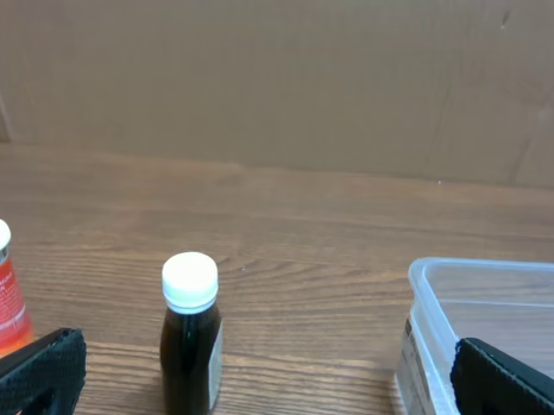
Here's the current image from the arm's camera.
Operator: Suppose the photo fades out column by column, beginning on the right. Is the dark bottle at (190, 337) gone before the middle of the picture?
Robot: No
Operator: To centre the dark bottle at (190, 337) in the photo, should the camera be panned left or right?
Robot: Left
